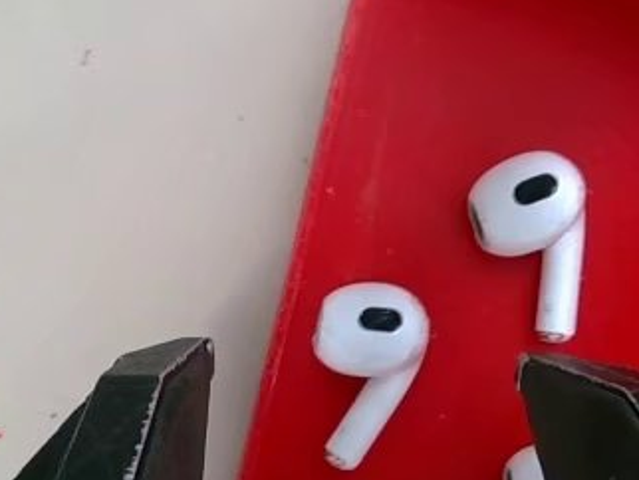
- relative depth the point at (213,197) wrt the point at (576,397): 3.7 cm.
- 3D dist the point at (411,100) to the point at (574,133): 2.8 cm.
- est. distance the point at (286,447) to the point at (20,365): 4.7 cm.
